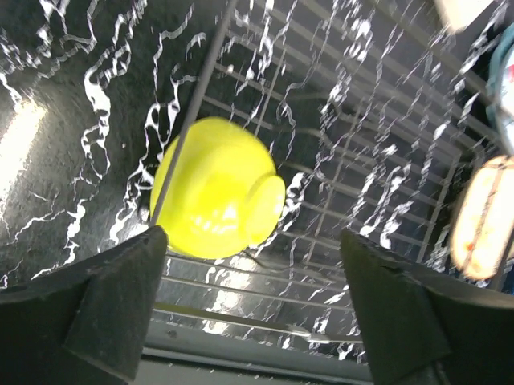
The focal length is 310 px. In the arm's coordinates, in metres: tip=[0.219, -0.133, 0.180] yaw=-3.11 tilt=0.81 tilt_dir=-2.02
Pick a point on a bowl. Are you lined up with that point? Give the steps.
Bowl: at (226, 196)
Where the gripper would land if lowered vertically: (212, 209)
Offset right in the image ≈ 0.008 m
Offset up in the image ≈ 0.009 m
Image right, in the arm's axes = (cos(yaw), sin(yaw)) = (cos(-3.11), sin(-3.11)) = (-1.000, -0.032)
Image up, in the arm's axes = (-sin(yaw), cos(yaw)) = (0.032, -1.000)
Move = offset right · image right + offset up · image up = 0.008 · (-1.000, -0.032) + 0.009 · (0.032, -1.000) = (-0.008, -0.009) m
Goal = tip + move = (0.219, -0.133) + (-0.008, -0.009) = (0.211, -0.142) m
Distance to move = √((-0.008)² + (-0.009)²) = 0.012 m
Lined up (within 0.02 m)? 0.012 < 0.02, so yes
